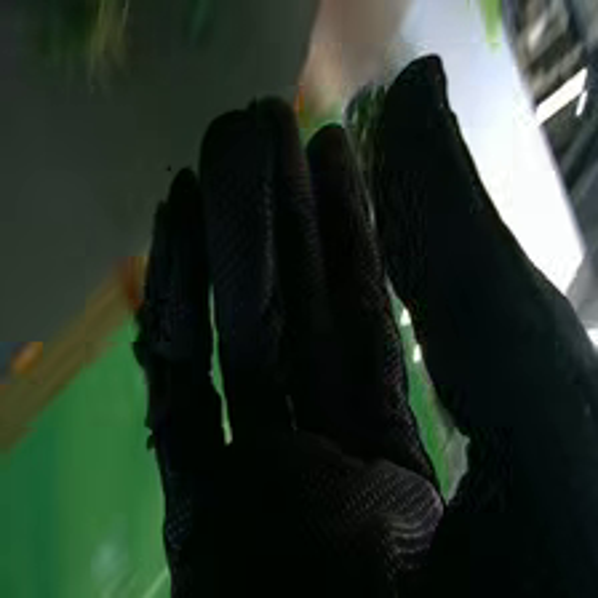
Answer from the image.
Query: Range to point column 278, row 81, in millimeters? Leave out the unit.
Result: 323
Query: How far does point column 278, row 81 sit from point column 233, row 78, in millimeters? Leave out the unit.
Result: 81
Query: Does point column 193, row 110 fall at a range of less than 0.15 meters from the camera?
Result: No.
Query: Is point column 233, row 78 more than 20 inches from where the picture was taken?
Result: No.
